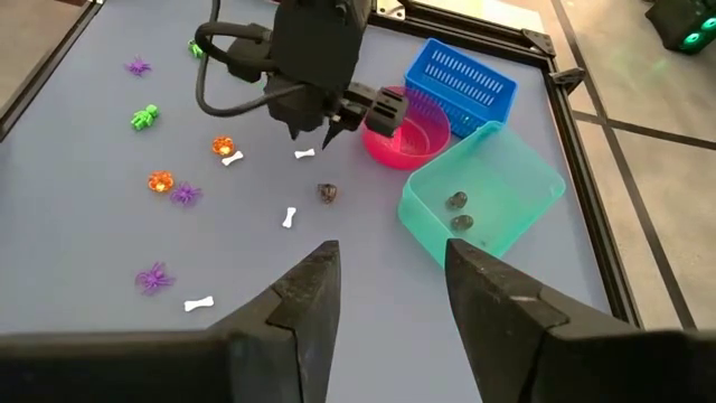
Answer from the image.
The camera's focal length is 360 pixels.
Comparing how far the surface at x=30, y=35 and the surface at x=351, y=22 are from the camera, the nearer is the surface at x=351, y=22.
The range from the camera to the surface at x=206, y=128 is 446 mm.
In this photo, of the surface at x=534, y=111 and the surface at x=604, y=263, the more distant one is the surface at x=534, y=111.
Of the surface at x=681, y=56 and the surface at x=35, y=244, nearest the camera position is the surface at x=35, y=244.
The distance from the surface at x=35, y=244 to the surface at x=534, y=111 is 687 mm.
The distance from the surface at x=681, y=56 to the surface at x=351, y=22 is 3424 mm.
